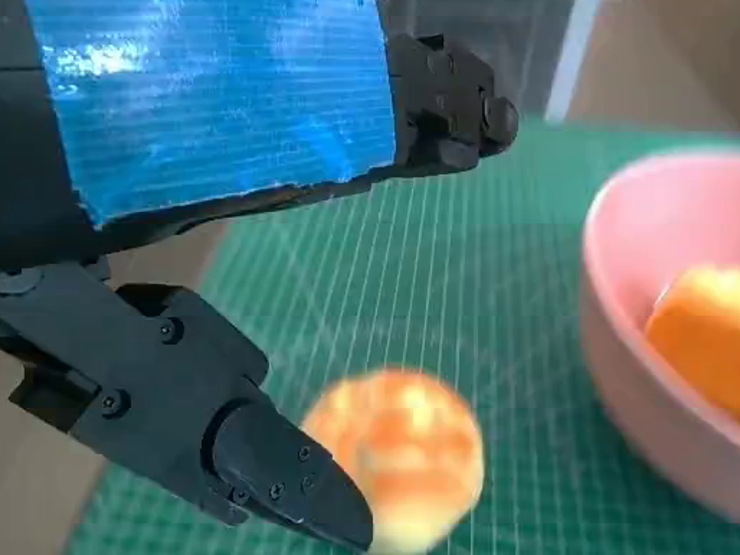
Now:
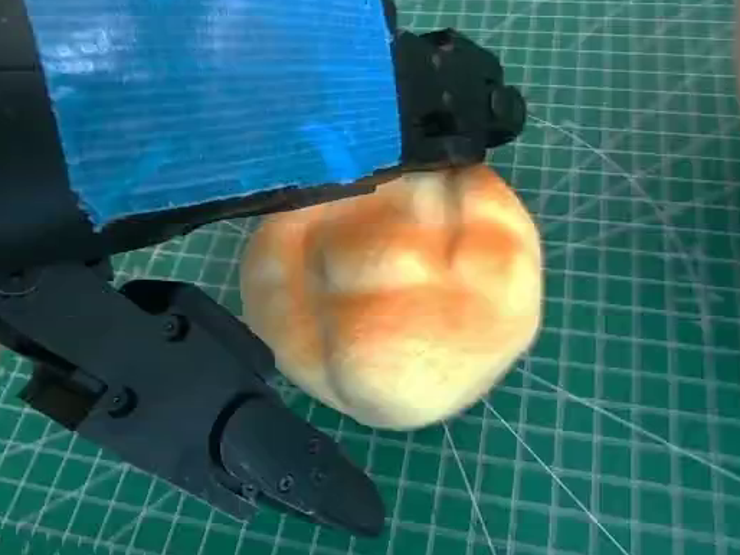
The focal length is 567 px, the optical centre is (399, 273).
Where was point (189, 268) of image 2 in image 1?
hidden
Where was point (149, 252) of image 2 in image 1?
hidden
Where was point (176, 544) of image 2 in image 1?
out of view
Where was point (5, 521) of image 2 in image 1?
out of view
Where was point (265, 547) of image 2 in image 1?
out of view
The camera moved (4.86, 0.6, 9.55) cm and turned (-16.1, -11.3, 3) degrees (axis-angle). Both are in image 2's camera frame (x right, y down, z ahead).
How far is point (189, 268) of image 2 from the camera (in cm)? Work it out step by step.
In image 1: hidden, so can't triangulate
Estimated depth ≈ 18.4 cm
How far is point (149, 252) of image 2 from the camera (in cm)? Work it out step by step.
In image 1: hidden, so can't triangulate
Estimated depth ≈ 18.9 cm
